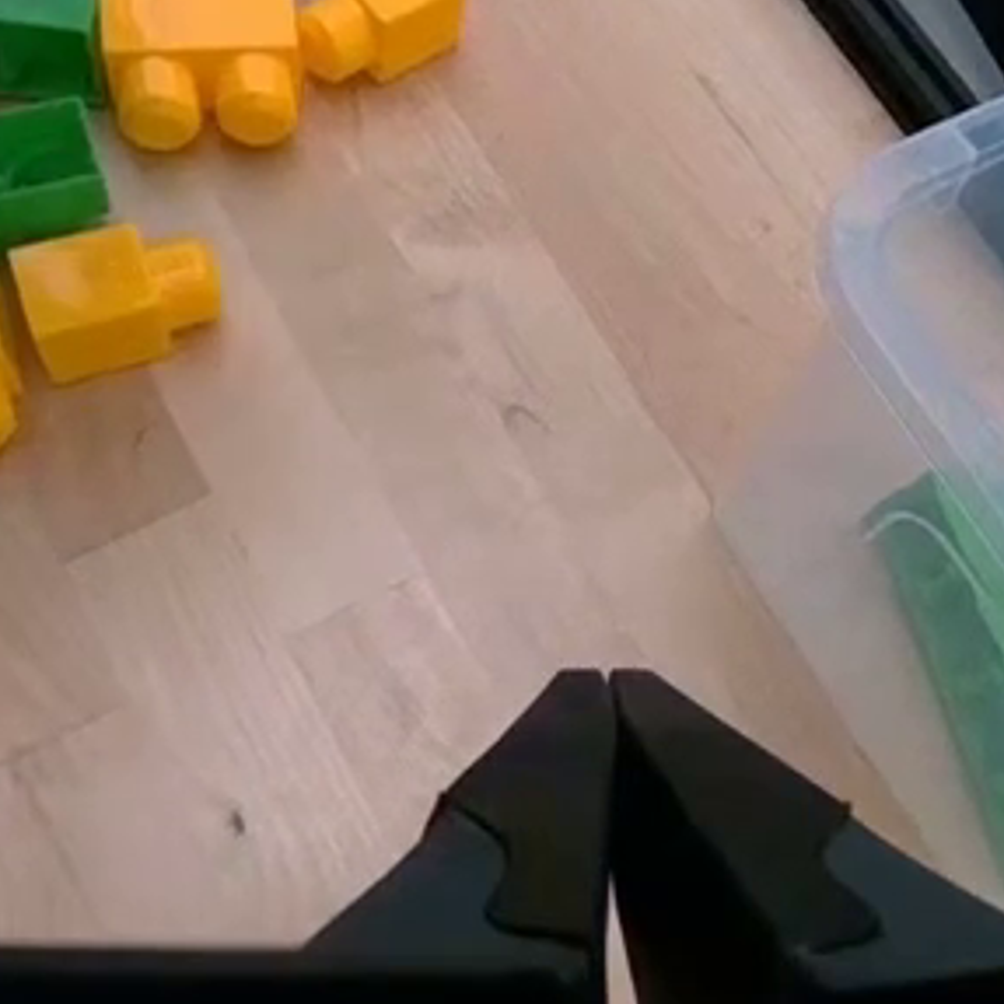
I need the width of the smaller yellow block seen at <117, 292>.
5.6 cm
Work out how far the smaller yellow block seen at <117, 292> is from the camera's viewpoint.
33.3 cm
